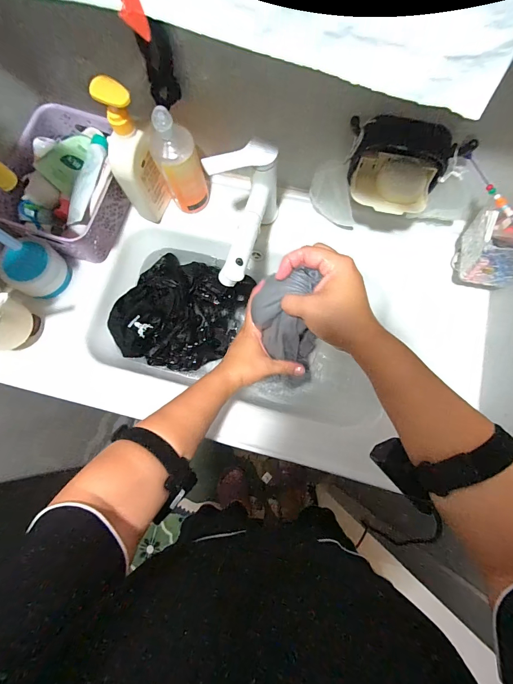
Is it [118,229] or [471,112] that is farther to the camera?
[118,229]

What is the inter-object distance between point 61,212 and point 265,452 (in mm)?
528

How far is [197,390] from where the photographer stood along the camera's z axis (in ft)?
1.352

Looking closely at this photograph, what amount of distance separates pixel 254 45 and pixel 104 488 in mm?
380

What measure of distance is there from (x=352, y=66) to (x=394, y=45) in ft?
0.092

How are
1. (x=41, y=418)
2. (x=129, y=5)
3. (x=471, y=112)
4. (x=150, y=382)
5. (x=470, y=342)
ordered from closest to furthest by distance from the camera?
(x=471, y=112), (x=129, y=5), (x=470, y=342), (x=41, y=418), (x=150, y=382)

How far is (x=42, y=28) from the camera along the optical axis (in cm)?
50.4

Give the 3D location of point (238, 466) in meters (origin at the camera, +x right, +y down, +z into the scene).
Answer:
(-0.028, 0.197, 0.522)

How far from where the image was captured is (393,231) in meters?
0.615

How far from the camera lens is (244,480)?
51.0cm

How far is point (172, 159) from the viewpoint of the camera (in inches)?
20.15

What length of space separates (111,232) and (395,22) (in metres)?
0.527

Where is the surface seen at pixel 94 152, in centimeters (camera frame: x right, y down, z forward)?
(-27.1, -31.7, 55.1)

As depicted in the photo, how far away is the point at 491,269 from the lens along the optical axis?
0.490m

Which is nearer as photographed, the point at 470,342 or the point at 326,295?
the point at 326,295

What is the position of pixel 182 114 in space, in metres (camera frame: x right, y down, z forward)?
(-0.129, -0.397, 0.575)

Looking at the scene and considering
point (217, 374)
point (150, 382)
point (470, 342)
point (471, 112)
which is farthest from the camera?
point (150, 382)

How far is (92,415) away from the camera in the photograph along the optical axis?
84.4 centimetres

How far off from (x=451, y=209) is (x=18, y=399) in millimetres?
886

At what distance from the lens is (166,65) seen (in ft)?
1.512

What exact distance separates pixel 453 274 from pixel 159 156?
53.0cm

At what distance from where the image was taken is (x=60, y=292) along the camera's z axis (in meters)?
0.598

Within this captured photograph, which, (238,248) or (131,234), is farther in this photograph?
(131,234)
